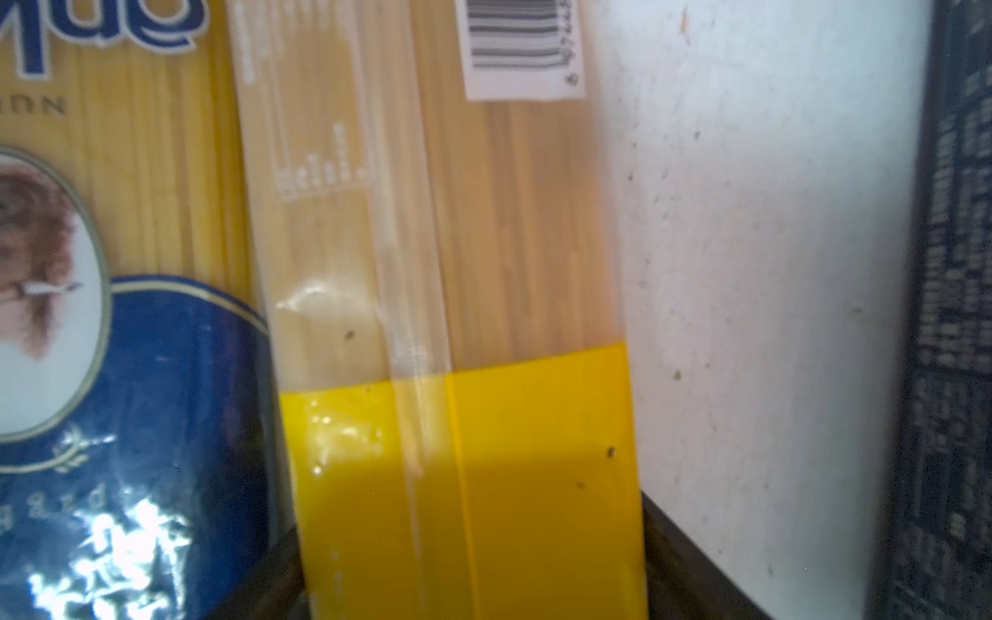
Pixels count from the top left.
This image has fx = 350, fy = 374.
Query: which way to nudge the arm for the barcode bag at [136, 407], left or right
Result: left
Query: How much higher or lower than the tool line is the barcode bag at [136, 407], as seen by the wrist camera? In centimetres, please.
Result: up: 3.5 cm
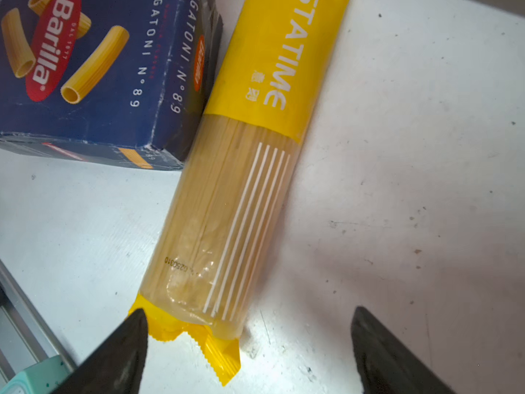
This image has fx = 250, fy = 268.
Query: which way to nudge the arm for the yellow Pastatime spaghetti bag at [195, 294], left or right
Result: left
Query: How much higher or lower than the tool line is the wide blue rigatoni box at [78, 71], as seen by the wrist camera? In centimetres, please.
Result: up: 7.4 cm
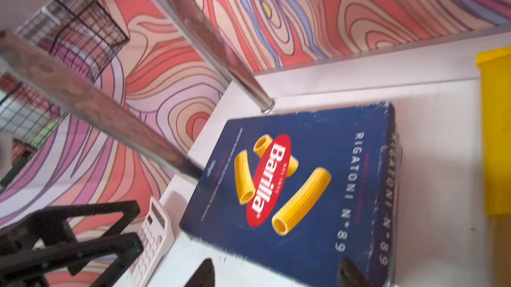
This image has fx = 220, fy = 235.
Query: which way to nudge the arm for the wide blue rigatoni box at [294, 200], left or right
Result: right
